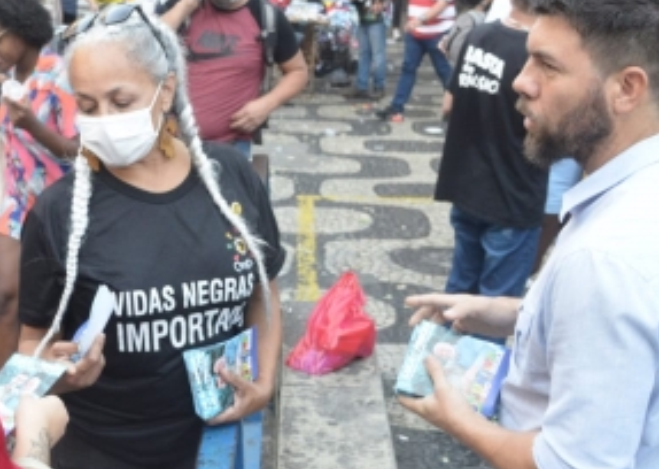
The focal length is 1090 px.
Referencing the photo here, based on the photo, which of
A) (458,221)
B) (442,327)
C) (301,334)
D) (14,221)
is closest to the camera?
(442,327)

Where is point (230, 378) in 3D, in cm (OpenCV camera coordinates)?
(-23, 33, 252)

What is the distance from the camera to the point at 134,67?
2.49 m

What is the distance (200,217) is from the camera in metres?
2.54

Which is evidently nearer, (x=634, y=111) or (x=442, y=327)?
(x=634, y=111)

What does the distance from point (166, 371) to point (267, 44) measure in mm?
3265

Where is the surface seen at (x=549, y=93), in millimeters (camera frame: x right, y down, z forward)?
(396, -253, 2043)

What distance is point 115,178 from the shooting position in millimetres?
2531

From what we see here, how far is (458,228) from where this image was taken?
5615 mm

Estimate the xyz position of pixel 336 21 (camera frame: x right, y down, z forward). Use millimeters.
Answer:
(73, -2725, 14365)

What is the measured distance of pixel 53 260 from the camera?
2.47m

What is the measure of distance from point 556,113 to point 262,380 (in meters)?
1.02

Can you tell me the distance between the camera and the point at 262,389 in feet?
8.64

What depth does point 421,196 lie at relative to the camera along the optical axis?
9.66 meters

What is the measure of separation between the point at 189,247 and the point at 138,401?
394mm

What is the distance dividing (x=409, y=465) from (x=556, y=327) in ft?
10.1

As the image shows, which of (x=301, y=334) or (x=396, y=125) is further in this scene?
(x=396, y=125)

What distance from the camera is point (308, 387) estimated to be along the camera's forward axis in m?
4.33

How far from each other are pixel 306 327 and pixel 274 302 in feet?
6.08

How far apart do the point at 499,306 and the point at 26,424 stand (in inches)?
48.1

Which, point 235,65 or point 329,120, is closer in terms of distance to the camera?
point 235,65

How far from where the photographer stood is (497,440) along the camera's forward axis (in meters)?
2.07

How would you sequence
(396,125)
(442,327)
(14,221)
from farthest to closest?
(396,125) > (14,221) > (442,327)
